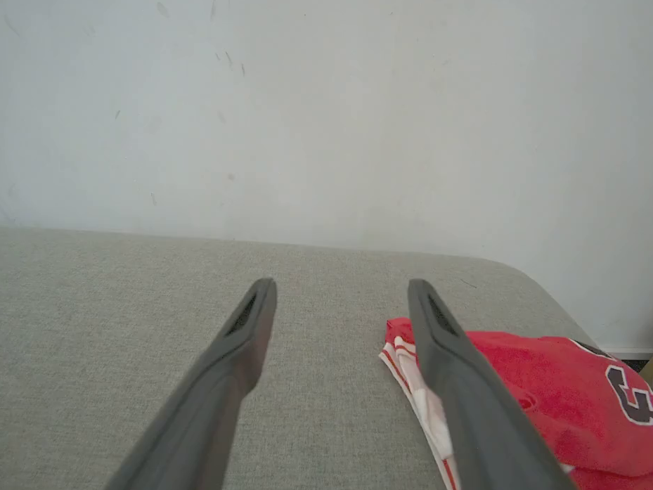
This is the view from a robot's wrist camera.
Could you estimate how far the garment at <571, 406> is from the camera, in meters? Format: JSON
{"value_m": 0.214}
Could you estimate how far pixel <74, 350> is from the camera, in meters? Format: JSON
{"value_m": 0.266}
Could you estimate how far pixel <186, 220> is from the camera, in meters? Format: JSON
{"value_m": 0.573}
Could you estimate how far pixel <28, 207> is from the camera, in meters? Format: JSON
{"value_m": 0.571}
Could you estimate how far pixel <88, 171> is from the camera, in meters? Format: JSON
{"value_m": 0.536}
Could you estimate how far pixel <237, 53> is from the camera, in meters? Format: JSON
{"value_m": 0.449}
